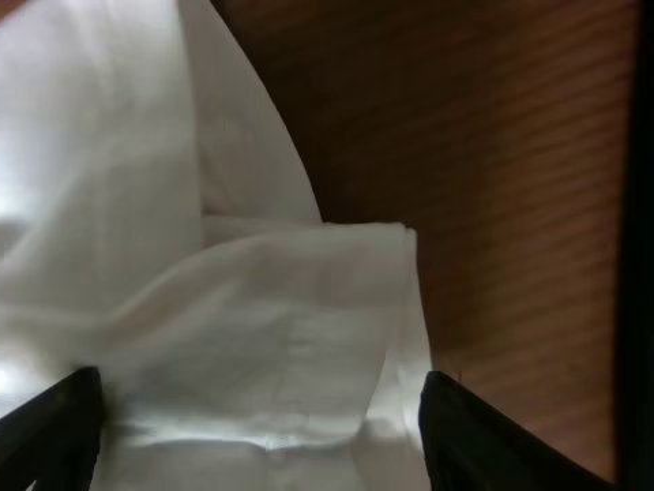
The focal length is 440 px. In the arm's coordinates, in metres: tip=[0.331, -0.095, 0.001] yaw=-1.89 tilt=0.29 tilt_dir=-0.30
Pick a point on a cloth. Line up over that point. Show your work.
Cloth: pixel (76, 225)
Where the gripper would land: (261, 396)
Offset right in the image ~ -0.039 m
Offset up in the image ~ 0.039 m
Image right, in the arm's axes = (cos(yaw), sin(yaw)) = (cos(-1.89), sin(-1.89)) = (-0.314, -0.949)
Image up, in the arm's axes = (-sin(yaw), cos(yaw)) = (0.949, -0.314)
Move = offset right * image right + offset up * image up = -0.039 * (-0.314, -0.949) + 0.039 * (0.949, -0.314) = (0.049, 0.025) m
New position = tip + move = (0.331, -0.095) + (0.049, 0.025) = (0.380, -0.070) m
Distance to move = sqrt(0.049**2 + 0.025**2) = 0.055 m
Lined up before the move (within 0.02 m)? 0.055 >= 0.02, so no
